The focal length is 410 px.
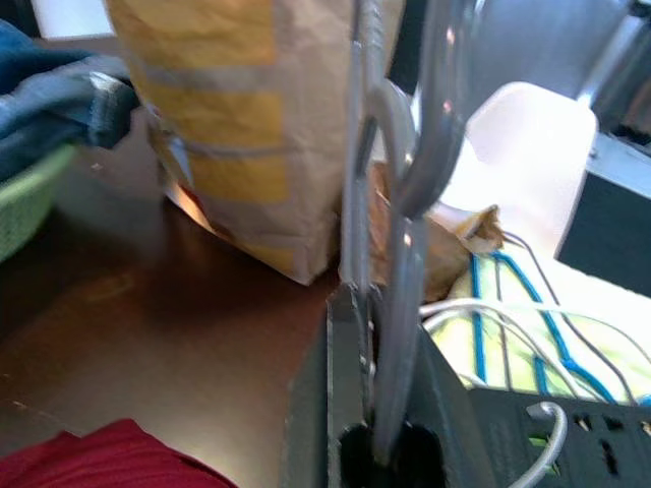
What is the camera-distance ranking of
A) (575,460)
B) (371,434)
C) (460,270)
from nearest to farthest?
(371,434)
(575,460)
(460,270)

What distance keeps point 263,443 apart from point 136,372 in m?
0.096

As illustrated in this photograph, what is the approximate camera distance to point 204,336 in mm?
298

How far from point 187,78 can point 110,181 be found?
0.688ft

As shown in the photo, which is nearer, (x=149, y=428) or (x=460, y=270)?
(x=149, y=428)

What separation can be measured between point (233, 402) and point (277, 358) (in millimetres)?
42

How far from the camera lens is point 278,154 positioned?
27.4 cm

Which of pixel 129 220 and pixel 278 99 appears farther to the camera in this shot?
pixel 129 220

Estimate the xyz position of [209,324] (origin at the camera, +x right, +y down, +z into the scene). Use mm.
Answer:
(-86, 61, 304)

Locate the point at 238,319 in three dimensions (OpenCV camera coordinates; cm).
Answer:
(-6.6, 5.9, 31.2)

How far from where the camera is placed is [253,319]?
314 mm

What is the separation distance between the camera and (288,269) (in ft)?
1.122

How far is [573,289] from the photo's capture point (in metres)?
0.373

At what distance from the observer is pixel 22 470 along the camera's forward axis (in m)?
0.214

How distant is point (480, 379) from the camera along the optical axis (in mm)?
280

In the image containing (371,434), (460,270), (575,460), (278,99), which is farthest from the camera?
(460,270)

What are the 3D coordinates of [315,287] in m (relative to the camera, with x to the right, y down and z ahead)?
(-0.008, 0.038, 0.349)

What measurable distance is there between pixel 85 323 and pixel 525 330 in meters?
0.320

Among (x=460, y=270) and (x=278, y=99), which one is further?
(x=460, y=270)

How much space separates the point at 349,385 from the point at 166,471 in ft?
0.600

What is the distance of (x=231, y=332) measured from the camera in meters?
0.302

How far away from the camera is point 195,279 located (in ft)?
1.099

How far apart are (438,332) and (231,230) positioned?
181mm
